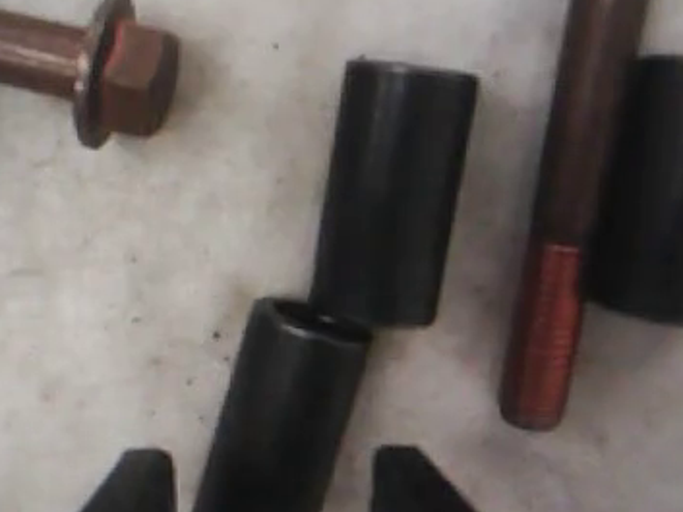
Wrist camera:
Camera distance of the black sleeve at (277, 431)? (Unit: inches) Round it. Just the number. Answer: 5
hey which is further back, the surface at (308, 128) or the surface at (138, 503) Answer: surface at (308, 128)
What is the depth value of the loose bolt at (591, 140)? (Unit: inches) Round it. Just the number. Answer: 5
Work out how far the surface at (72, 223) is from the camera's viewpoint. (Unit: inches) Round it. Just the number. Answer: 5
Let me know the depth of the surface at (536, 209). (Unit: inches) Round it. Just the number. Answer: 5
Determine the distance from the black sleeve at (277, 431) to the loose bolt at (591, 140). (Unit: inches) Round it. Just the number. Answer: 2
